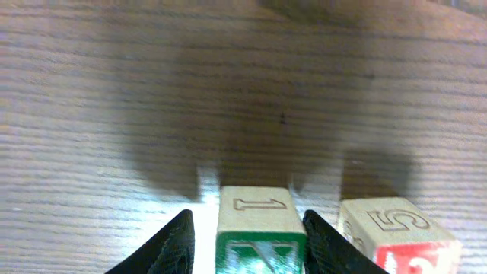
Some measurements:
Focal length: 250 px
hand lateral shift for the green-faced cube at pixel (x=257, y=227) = 0.5 cm right
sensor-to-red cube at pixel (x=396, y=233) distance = 8.7 cm
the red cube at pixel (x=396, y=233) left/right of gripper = Right
